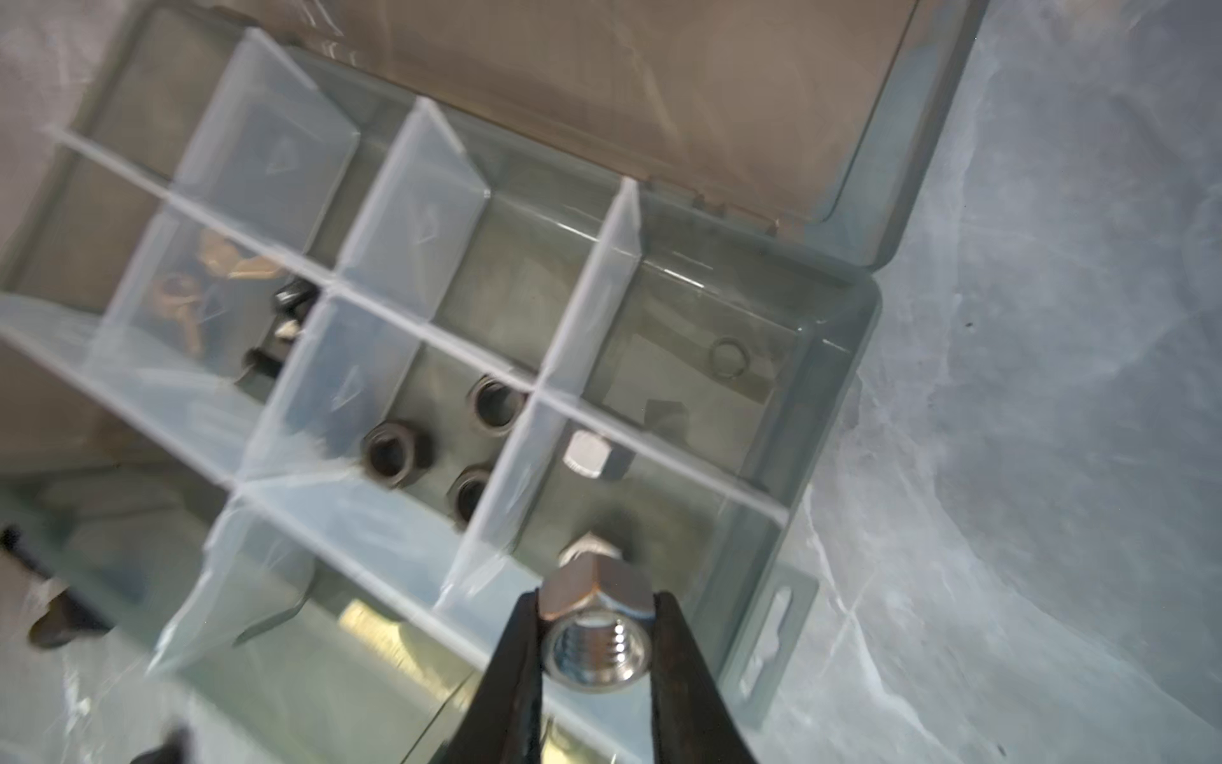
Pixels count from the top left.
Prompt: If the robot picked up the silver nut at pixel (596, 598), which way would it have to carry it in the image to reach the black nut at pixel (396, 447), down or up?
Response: up

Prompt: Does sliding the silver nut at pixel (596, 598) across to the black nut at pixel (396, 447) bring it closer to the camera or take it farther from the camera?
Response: farther

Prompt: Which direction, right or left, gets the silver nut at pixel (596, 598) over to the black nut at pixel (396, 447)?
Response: left

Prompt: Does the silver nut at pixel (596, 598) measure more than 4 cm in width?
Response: nope

